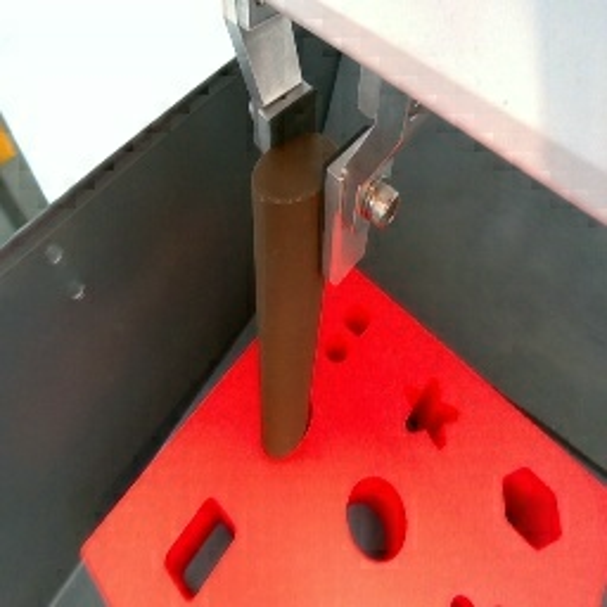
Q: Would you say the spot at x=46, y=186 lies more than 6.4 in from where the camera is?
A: yes
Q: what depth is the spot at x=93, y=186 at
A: Somewhere near 7.8 in.
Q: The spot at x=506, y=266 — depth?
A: About 11.6 in from the camera.
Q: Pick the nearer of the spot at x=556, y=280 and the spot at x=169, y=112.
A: The spot at x=169, y=112 is nearer the lens.
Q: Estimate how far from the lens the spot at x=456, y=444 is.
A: Roughly 9.4 in from the viewpoint.
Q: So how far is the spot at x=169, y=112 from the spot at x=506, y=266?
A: ~10.3 in
